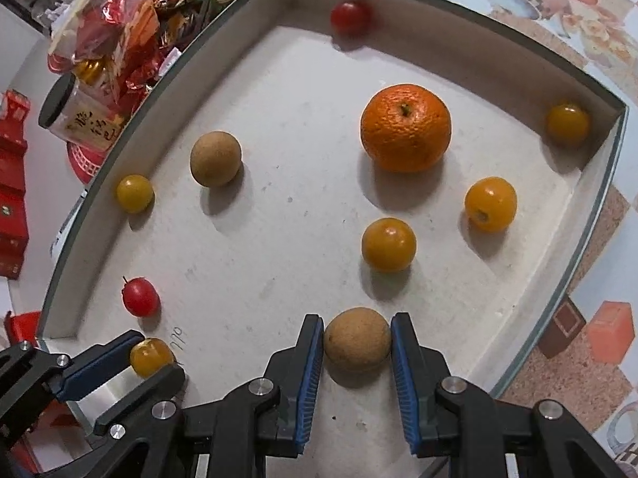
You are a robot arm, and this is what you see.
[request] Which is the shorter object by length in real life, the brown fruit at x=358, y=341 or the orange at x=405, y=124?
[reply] The brown fruit
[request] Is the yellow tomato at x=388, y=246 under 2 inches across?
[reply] Yes
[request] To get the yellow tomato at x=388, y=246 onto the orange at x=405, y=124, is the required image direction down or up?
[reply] Up
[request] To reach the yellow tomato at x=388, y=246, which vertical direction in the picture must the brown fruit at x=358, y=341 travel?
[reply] Up
